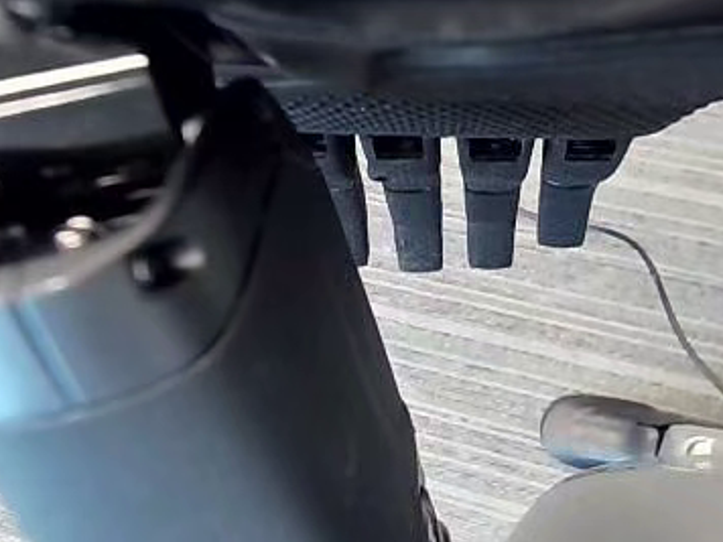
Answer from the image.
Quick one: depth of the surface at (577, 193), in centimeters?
The depth is 14.2 centimeters.
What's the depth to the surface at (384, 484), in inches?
3.0 inches.
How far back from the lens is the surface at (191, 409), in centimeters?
Its depth is about 5.7 centimeters.
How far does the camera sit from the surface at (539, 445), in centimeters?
The camera is 59.3 centimeters from the surface at (539, 445).
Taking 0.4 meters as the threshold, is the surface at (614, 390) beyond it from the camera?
yep
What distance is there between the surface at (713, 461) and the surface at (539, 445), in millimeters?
Somewhere around 172 millimeters.
